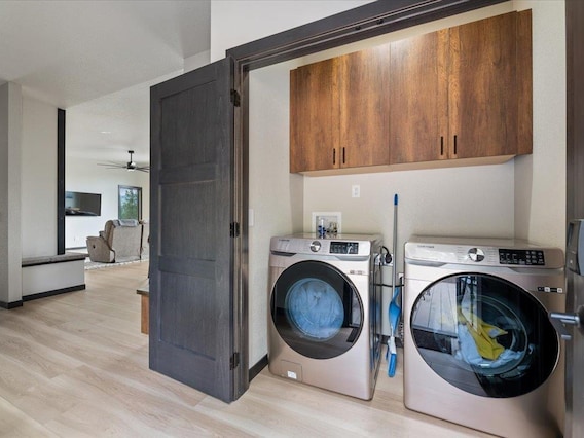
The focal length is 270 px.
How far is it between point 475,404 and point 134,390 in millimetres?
2040

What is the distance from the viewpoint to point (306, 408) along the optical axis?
64.3 inches

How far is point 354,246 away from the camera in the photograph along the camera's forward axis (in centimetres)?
170

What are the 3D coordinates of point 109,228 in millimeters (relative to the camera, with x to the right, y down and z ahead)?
(-4199, 224, 6291)

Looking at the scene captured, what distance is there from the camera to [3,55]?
2.89m

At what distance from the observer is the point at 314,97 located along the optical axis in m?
2.26

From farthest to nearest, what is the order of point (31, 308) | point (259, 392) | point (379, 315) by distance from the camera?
1. point (31, 308)
2. point (379, 315)
3. point (259, 392)

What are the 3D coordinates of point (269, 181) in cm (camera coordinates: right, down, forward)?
(-17, -29, 208)

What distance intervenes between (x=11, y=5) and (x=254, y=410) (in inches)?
138

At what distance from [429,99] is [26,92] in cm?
501

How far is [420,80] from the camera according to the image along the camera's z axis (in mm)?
1892

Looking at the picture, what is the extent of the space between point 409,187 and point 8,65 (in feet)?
14.8

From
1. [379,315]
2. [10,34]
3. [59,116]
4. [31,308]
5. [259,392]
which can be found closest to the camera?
[259,392]

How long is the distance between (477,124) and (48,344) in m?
3.85

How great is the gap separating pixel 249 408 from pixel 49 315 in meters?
3.00

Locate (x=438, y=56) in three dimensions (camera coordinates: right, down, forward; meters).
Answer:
(1.00, -1.11, 1.84)

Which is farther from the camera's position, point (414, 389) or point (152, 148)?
point (152, 148)

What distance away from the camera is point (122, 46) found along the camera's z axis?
2716mm

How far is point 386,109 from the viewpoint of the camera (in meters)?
2.00

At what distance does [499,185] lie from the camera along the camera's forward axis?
201 cm

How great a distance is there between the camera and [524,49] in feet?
5.34

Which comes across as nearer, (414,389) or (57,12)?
(414,389)
